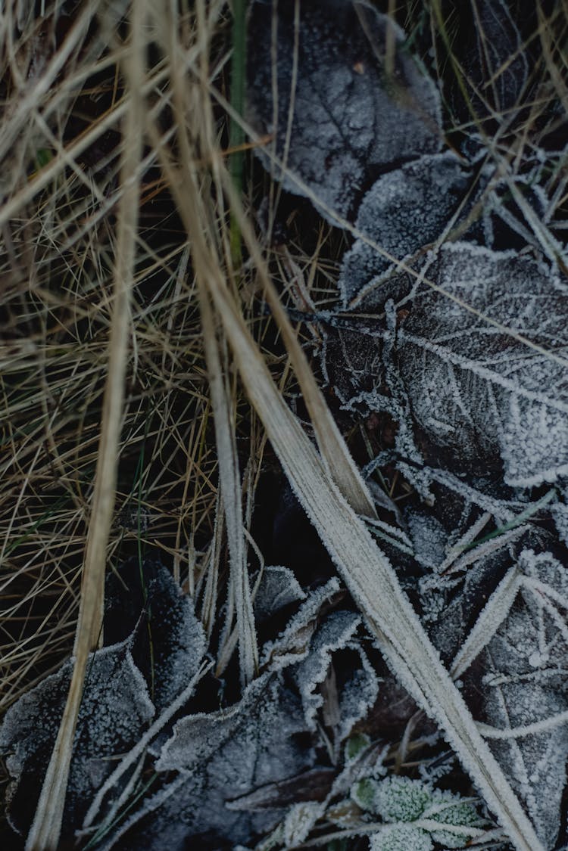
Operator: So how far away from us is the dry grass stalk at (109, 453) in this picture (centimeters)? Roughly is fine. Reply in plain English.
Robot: 17 cm or so.
